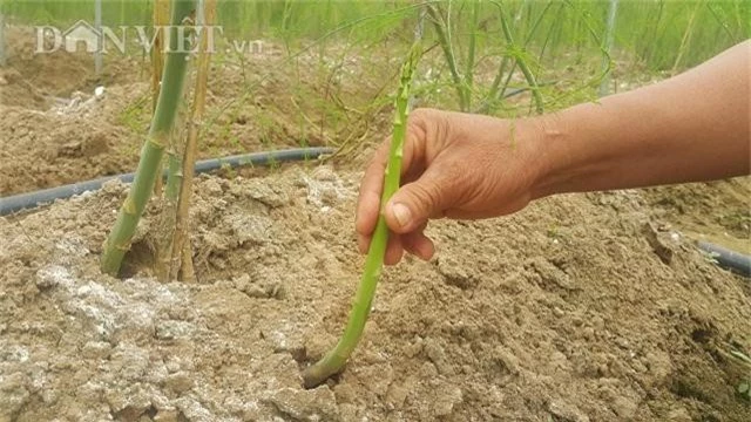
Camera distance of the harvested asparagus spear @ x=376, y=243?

0.803m

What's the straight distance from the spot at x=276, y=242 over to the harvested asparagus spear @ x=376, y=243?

0.220m

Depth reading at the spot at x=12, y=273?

0.909m

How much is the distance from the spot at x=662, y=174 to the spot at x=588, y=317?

0.188m

